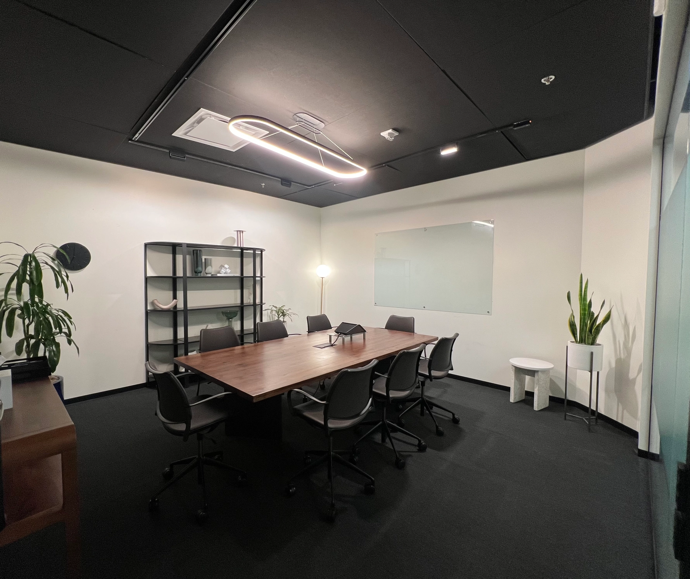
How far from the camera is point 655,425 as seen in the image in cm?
247

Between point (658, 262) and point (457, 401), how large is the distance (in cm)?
243

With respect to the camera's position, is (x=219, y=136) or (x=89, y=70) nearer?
(x=89, y=70)

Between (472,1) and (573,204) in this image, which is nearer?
(472,1)

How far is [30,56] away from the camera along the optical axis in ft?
6.69

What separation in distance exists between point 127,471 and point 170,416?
2.83 feet

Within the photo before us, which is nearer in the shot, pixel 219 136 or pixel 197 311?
pixel 219 136

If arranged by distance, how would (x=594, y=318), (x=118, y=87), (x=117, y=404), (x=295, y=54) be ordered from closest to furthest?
(x=295, y=54)
(x=118, y=87)
(x=594, y=318)
(x=117, y=404)

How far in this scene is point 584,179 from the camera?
3617mm

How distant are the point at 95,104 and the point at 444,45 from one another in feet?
9.35

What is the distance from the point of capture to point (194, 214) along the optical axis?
482 centimetres

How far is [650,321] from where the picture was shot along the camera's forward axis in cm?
271

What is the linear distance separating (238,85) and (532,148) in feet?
10.7

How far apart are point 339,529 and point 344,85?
3090mm

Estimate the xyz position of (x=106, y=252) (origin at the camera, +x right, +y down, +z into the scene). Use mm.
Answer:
(-3138, -486, 4027)

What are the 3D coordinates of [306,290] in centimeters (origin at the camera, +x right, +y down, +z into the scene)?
(-81, 2, 645)

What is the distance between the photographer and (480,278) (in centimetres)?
446

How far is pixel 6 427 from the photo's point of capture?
4.54 feet

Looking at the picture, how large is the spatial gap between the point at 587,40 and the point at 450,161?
2108 millimetres

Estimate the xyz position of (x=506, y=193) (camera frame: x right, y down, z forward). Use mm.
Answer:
(2217, -1318, 4207)

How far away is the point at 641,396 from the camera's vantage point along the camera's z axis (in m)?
2.75

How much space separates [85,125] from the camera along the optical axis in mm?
2977

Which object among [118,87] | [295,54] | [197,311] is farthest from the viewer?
[197,311]
